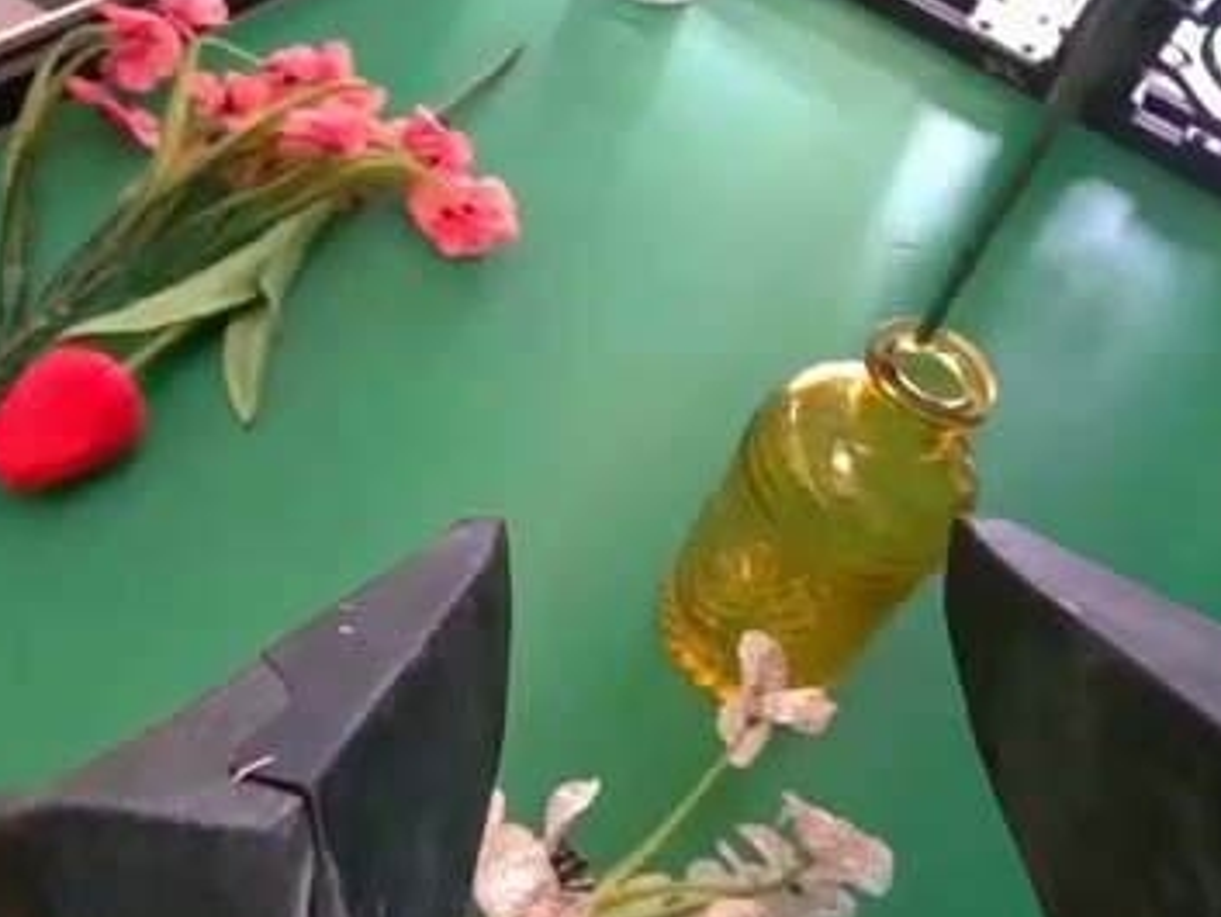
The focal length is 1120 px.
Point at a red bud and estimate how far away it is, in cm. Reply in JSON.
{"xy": [63, 420], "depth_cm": 31.6}
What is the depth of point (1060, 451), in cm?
47.1
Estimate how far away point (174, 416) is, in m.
0.353
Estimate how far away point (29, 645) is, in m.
0.292
